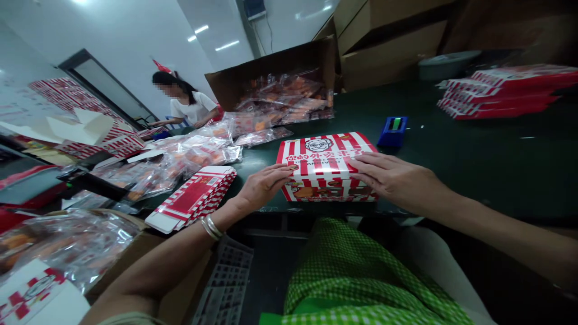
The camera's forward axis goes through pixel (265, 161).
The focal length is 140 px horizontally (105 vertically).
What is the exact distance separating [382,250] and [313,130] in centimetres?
75.2

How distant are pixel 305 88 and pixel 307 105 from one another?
20.2 centimetres

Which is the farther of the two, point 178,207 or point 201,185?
point 201,185

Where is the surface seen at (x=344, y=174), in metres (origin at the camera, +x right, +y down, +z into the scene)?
(0.143, 0.031, 0.256)

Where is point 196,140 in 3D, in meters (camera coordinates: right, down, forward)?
(-0.392, -0.158, 0.817)

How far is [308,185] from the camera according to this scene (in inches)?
11.67

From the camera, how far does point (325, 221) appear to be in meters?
0.520

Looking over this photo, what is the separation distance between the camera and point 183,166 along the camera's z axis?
62.2 cm

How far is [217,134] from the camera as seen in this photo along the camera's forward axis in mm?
813

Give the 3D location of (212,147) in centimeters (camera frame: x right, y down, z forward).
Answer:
(-25.0, -8.8, 68.2)

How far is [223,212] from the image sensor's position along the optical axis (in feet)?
0.826

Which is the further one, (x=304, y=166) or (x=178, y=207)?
(x=178, y=207)

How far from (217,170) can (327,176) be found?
15.47 inches

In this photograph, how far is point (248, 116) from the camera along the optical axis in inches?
33.60

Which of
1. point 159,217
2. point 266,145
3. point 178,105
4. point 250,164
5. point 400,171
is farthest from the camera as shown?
point 178,105

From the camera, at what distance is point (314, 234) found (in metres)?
0.486

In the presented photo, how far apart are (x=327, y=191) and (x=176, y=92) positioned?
1589 millimetres

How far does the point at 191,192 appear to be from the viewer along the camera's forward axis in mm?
456

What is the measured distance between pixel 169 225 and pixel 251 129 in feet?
2.124

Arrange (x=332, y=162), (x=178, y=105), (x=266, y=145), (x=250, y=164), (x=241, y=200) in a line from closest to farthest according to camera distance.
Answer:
(x=241, y=200) → (x=332, y=162) → (x=250, y=164) → (x=266, y=145) → (x=178, y=105)

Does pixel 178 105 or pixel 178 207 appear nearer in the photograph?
pixel 178 207

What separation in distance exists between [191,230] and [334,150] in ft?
1.108

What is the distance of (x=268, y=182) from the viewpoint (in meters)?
0.242
